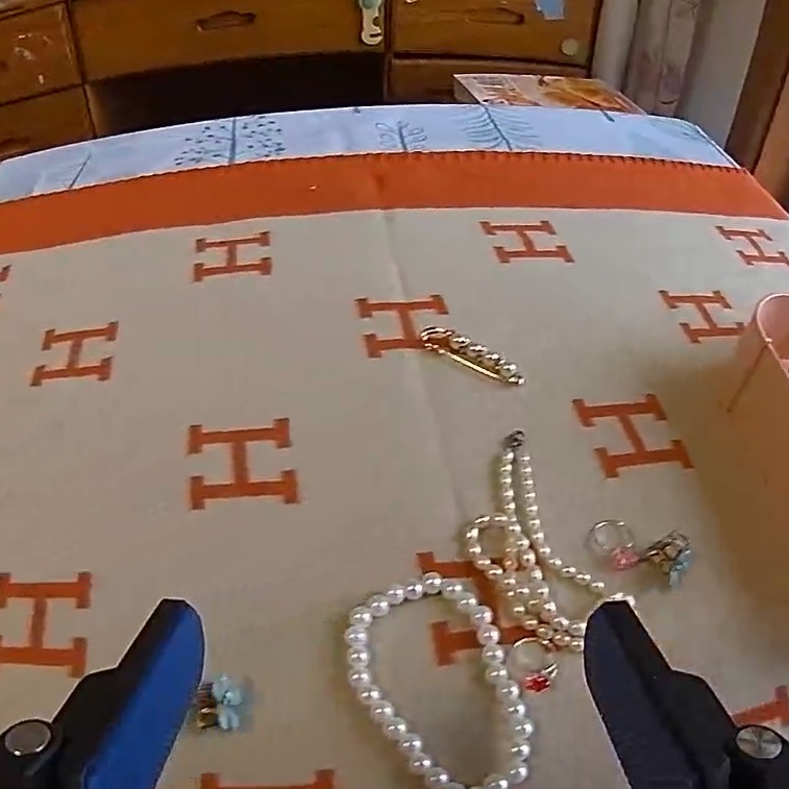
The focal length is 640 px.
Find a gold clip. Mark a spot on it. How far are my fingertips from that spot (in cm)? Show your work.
Where the fingertips would meet: pixel (384, 614), depth ≈ 13.1 cm
Gold clip: pixel (474, 355), depth ≈ 30.0 cm
Forward = object depth − fingertip depth = 30.0 − 13.1 = 16.9 cm
Right of the fingertips ≈ 4.3 cm
Down from the fingertips ≈ -7.8 cm
Total distance = √(forward² + right² + down²) = √(16.9² + 4.3² + (-7.8)²) = 19.1 cm
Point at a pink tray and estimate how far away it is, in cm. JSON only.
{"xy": [787, 491], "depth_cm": 24.3}
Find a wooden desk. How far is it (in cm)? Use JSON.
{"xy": [266, 22], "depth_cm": 81.1}
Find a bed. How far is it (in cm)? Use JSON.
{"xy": [287, 387], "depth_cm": 29.1}
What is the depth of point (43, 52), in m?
0.77
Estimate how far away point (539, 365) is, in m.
0.30
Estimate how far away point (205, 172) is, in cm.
41.4
